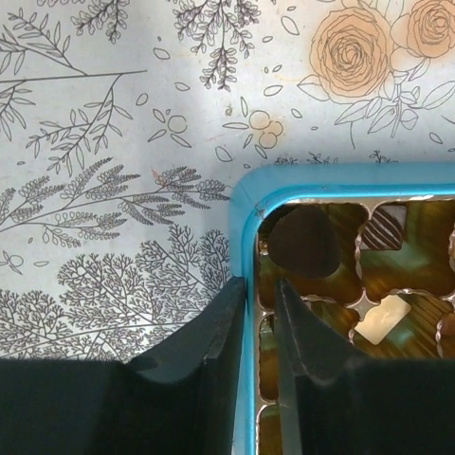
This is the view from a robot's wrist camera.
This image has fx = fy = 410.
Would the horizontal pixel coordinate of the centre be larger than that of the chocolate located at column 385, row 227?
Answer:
No.
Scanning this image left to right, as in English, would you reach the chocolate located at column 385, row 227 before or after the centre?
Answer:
After.
